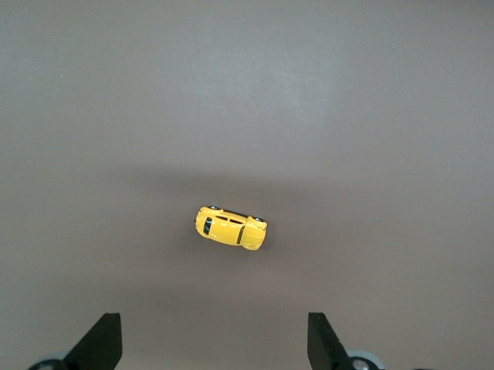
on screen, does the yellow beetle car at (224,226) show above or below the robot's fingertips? above
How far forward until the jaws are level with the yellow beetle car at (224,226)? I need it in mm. 293
